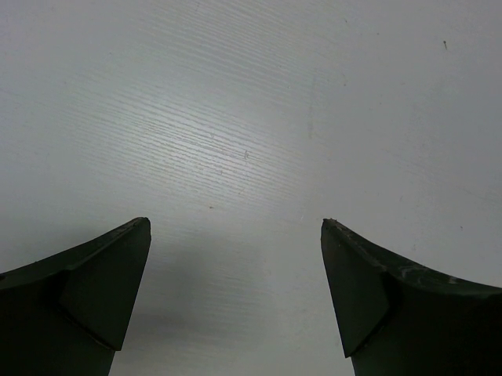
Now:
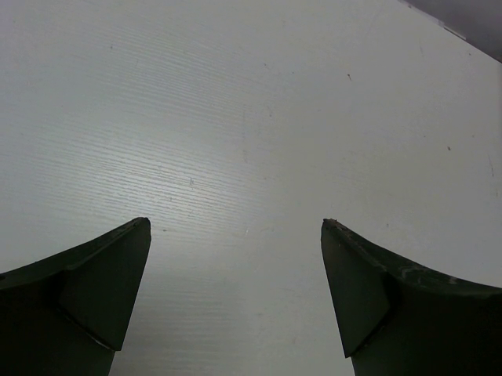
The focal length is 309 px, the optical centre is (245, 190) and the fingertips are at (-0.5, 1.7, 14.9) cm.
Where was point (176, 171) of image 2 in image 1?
[230, 141]
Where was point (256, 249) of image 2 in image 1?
[308, 239]
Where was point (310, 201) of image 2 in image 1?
[376, 191]
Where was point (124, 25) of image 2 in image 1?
out of view
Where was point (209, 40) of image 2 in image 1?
out of view
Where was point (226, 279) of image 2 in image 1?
[271, 268]
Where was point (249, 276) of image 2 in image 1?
[296, 268]
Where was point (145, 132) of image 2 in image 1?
[200, 93]
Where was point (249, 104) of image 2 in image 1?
[322, 69]
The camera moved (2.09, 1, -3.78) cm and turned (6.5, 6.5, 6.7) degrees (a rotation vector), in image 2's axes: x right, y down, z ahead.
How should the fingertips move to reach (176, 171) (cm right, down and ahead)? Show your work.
In image 1: (230, 141)
Lens distortion: small
With the camera's turn undone = (230, 141) rotated by (-6.5, -6.5, -6.7) degrees = (191, 180)
Parallax in x = 191 - 176 = 15 px
Pixels from centre = 191 - 245 = -54 px
Depth = (focal length · move right - pixels from centre · move ahead) / parallax = (309 · 2.09 - (-54) · (-3.78)) / 15 = (645.81 - 204.12) / 15 = 441.69 / 15 = 29.4 cm
Right of the camera = (x - centre x) · depth / focal length = (176 - 245) · 29.4 / 309 = -6.6 cm
Down from the camera = (y - centre y) · depth / focal length = (171 - 190) · 29.4 / 309 = -1.8 cm
From the fingertips = (right, down, depth) - fingertips = (-6.6, -1.8, 29.4) - (-0.5, 1.7, 14.9) = (-6.1, -3.5, 14.5) cm
If I closed now, would that point be between the fingertips? no
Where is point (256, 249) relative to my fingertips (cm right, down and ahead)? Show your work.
In image 1: (308, 239)
Lens distortion: small
With the camera's turn undone = (308, 239) rotated by (-6.5, -6.5, -6.7) degrees = (281, 269)
Parallax in x = 281 - 256 = 25 px
Pixels from centre = 281 - 245 = 36 px
Depth = (focal length · move right - pixels from centre · move ahead) / parallax = (309 · 2.09 - 36 · (-3.78)) / 25 = (645.81 - (-136.08)) / 25 = 781.89 / 25 = 31.3 cm
Right of the camera = (x - centre x) · depth / focal length = (256 - 245) · 31.3 / 309 = 1.1 cm
Down from the camera = (y - centre y) · depth / focal length = (249 - 190) · 31.3 / 309 = 6.0 cm
From the fingertips = (right, down, depth) - fingertips = (1.1, 6.0, 31.3) - (-0.5, 1.7, 14.9) = (1.6, 4.3, 16.4) cm
If I closed now, would that point be between the fingertips? no
